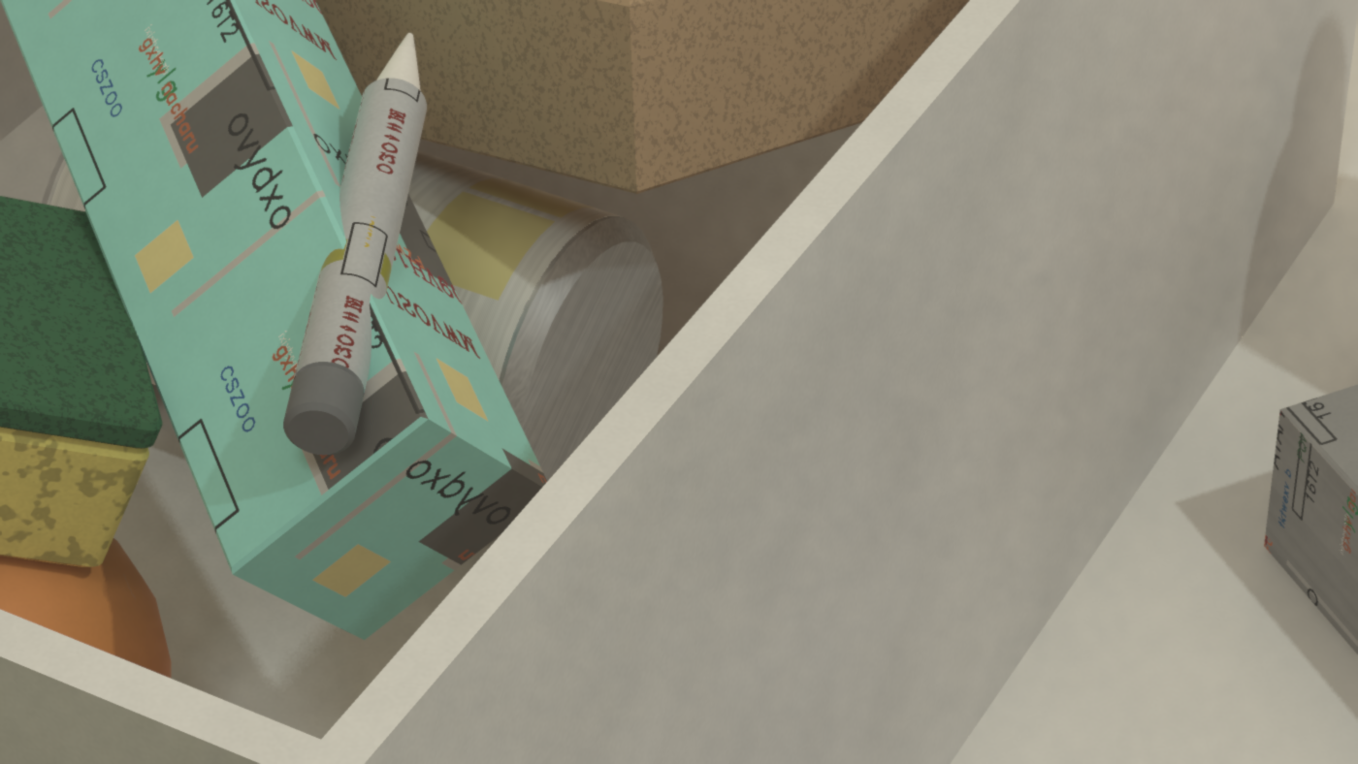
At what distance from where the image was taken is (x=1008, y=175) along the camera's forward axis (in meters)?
0.61

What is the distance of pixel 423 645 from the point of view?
0.47m

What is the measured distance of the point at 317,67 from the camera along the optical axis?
26.24 inches

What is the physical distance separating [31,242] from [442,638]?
196 millimetres

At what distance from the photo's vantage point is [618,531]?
20.01 inches

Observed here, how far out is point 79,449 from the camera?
0.61 meters

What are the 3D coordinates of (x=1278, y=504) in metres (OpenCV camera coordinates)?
(0.124, 0.025, 0.724)

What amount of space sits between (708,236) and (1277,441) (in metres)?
0.16

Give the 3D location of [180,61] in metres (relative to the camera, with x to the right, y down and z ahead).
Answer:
(-0.092, -0.059, 0.651)

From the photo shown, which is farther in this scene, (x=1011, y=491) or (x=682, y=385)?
(x=1011, y=491)

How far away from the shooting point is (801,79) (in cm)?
69.5

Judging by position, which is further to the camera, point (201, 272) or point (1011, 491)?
point (1011, 491)

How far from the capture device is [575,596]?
50.2 cm

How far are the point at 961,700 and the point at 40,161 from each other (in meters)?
0.29

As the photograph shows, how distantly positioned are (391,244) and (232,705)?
167mm

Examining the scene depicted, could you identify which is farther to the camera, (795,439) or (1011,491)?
(1011,491)

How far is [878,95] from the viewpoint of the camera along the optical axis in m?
0.71
